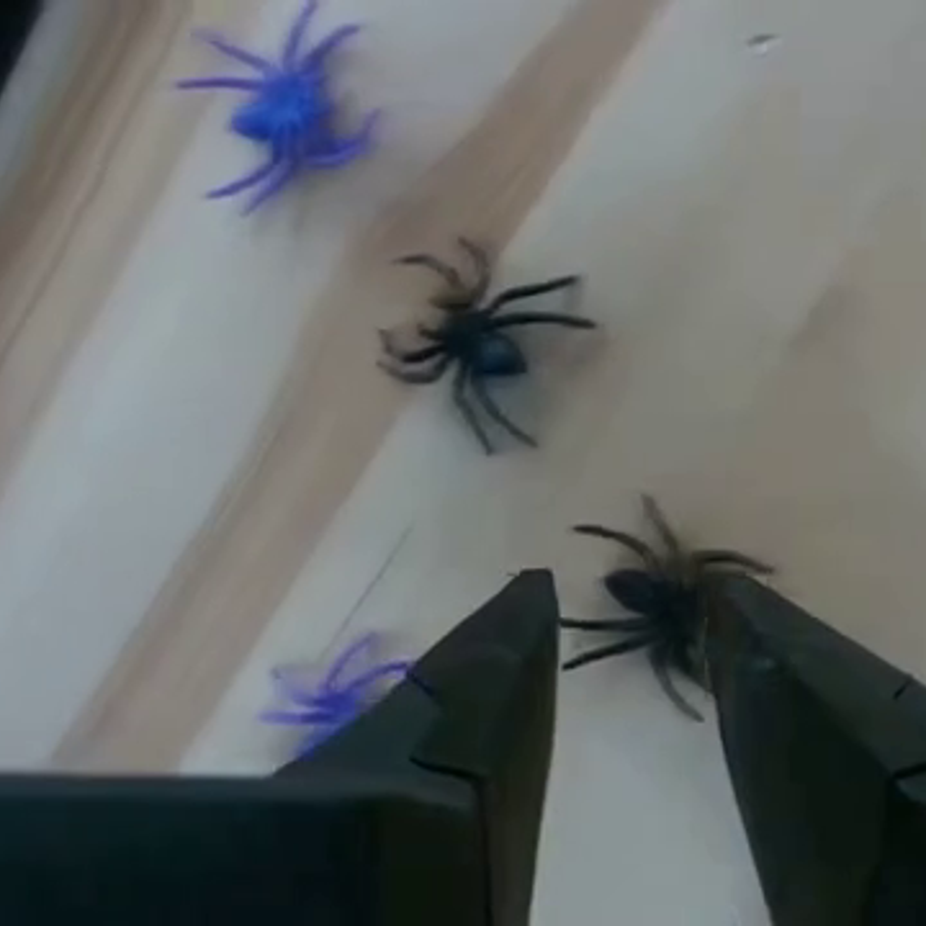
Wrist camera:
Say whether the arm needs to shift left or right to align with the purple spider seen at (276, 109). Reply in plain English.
To line up with the purple spider seen at (276, 109), the gripper must shift left.
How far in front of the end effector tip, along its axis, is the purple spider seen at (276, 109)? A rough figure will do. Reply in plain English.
The approach-axis offset between the TCP and the purple spider seen at (276, 109) is 2 in.
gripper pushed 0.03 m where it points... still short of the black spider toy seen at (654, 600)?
nope
